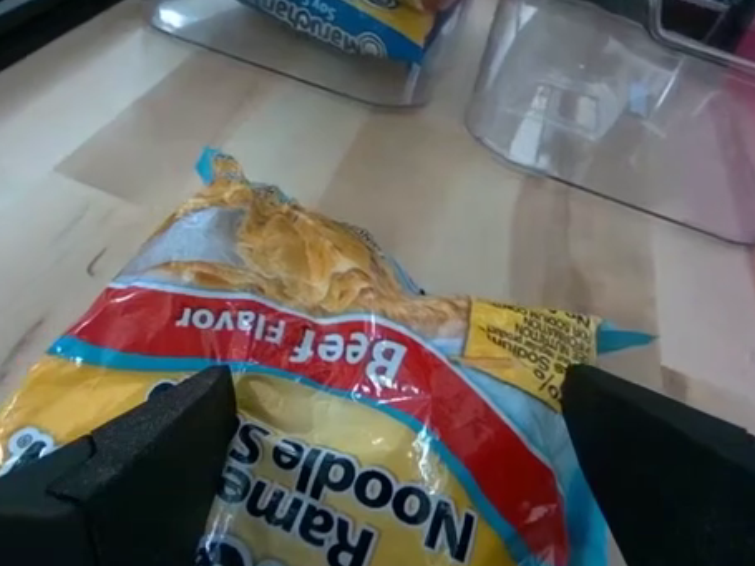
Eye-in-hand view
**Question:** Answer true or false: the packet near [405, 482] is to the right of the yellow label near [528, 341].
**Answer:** false

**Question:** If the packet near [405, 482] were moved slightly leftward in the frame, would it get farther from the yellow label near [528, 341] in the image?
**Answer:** yes

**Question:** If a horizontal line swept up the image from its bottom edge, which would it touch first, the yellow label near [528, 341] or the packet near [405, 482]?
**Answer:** the packet

